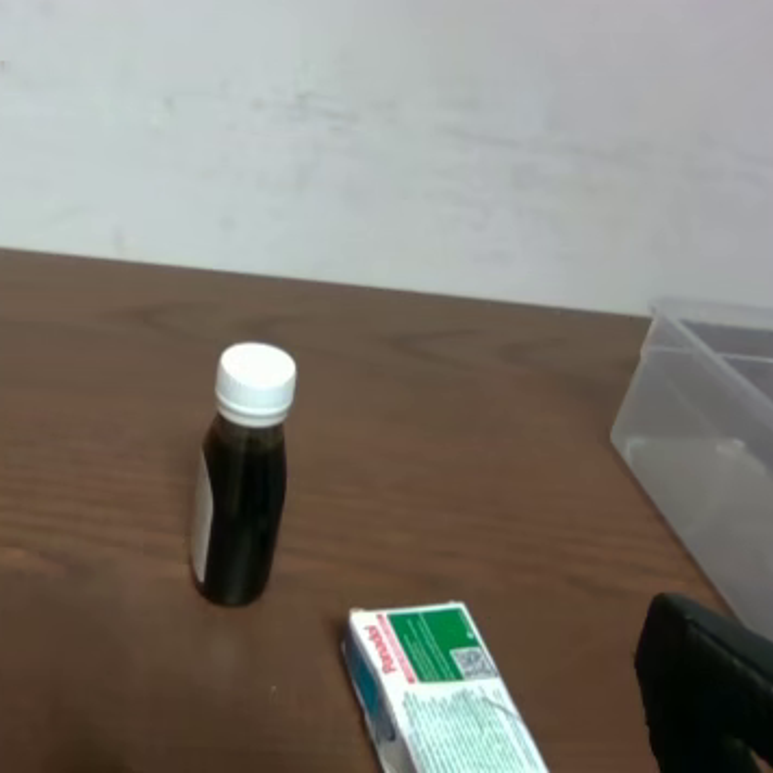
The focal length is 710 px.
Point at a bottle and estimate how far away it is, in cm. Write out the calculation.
Pixel: (242, 487)
Endpoints: (201, 469), (285, 479)
Span in pixels = √((285 - 201)² + (479 - 469)²) = 85 px
Real span ≈ 3.4 cm
Distance = focal length · real span / span in pixels = 710 · 3.4 / 85 = 28.4 cm
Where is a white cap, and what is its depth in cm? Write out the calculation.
Pixel: (255, 381)
Endpoints: (255, 344), (255, 426)
Span in pixels = 426 - 344 = 82 px
Real span ≈ 3.2 cm
Distance = focal length · real span / span in pixels = 710 · 3.2 / 82 = 27.7 cm
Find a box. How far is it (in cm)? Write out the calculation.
Pixel: (444, 719)
Endpoints: (366, 718), (498, 673)
Span in pixels = √((498 - 366)² + (718 - 673)²) = 139 px
Real span ≈ 5.1 cm
Distance = focal length · real span / span in pixels = 710 · 5.1 / 139 = 26.1 cm
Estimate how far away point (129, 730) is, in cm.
25.5
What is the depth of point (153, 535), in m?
0.34
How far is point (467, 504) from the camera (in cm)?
39.5
